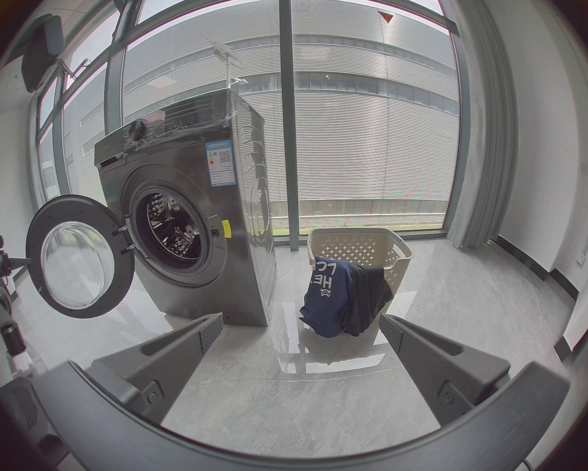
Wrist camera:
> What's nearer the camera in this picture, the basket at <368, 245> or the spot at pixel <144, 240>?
The spot at pixel <144, 240> sits closer.
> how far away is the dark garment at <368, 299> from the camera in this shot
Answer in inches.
It's about 20.0 inches away.
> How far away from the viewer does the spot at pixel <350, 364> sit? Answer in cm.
Estimated at 50.6 centimetres.
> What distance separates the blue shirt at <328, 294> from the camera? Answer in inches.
Roughly 20.2 inches from the viewpoint.
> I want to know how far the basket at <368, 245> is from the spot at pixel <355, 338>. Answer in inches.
My estimate is 16.4 inches.
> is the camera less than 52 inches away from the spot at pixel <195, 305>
Yes.
